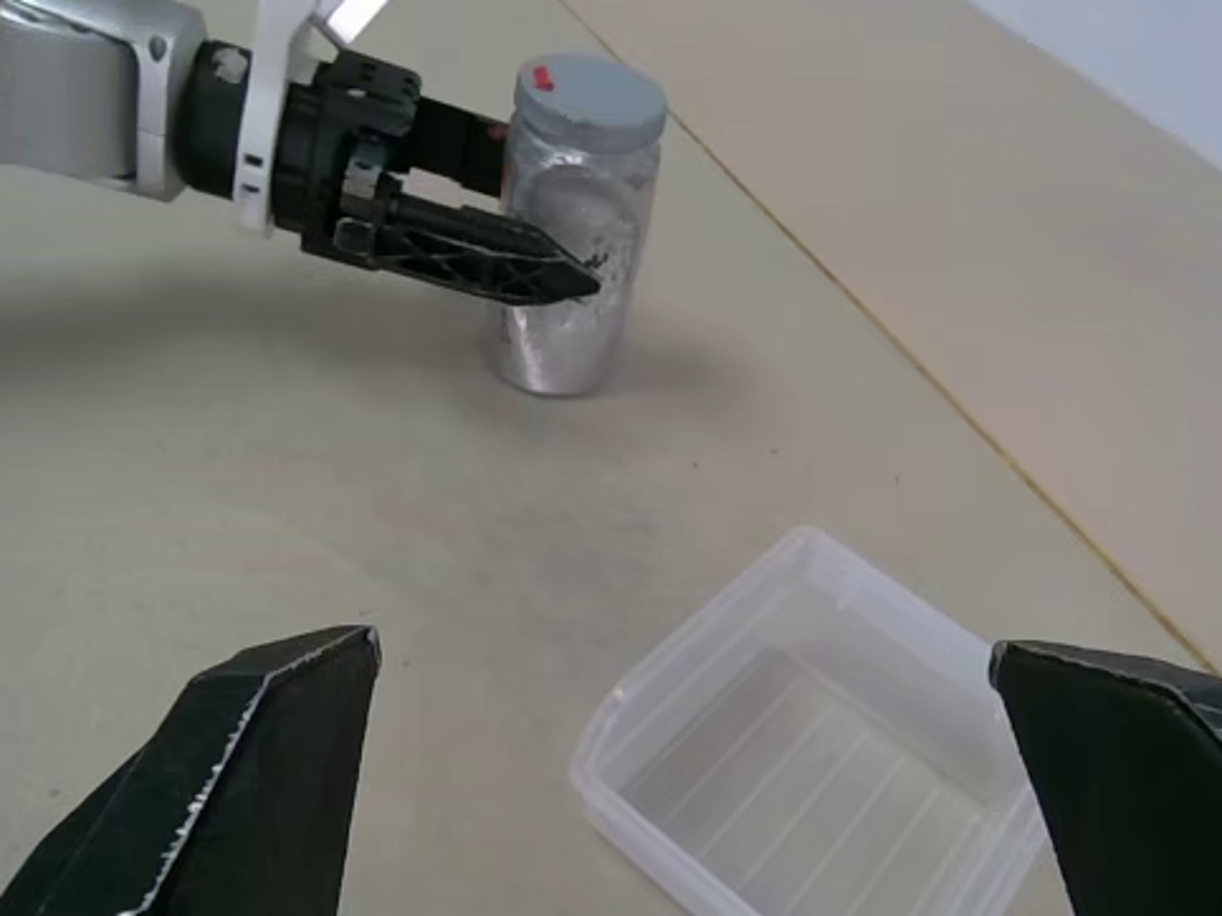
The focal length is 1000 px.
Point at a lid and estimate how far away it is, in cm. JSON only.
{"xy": [585, 102], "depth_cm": 31.4}
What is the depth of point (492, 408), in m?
0.388
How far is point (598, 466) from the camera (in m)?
0.382
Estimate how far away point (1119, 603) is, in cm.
38.2
